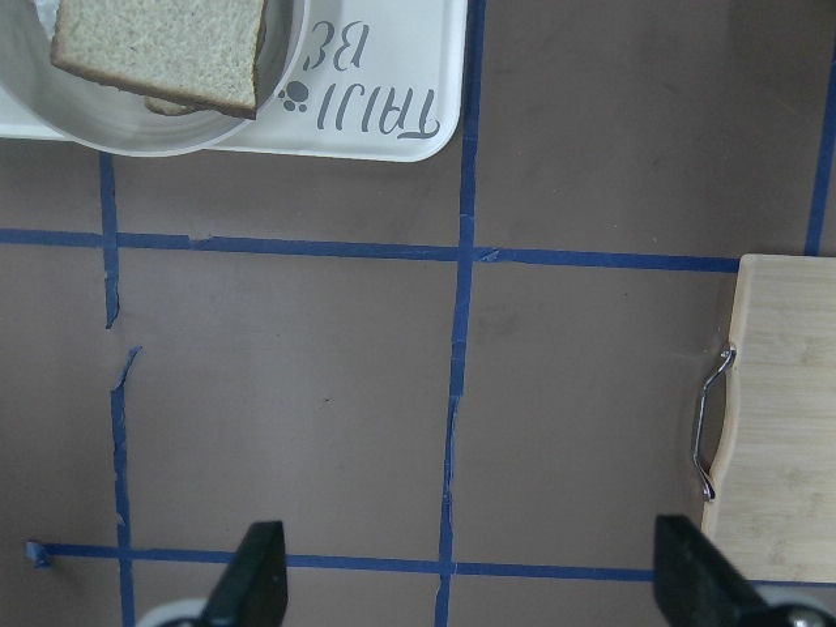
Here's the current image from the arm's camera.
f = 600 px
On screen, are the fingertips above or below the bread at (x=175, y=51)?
In the image, the fingertips are below the bread at (x=175, y=51).

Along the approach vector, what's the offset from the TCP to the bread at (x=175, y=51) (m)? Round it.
Roughly 0.18 metres.

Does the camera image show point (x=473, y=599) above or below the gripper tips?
Point (x=473, y=599) appears below the gripper tips in the camera image.

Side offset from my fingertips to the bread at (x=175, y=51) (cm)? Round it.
Roughly 14 centimetres to the left for the bread at (x=175, y=51).

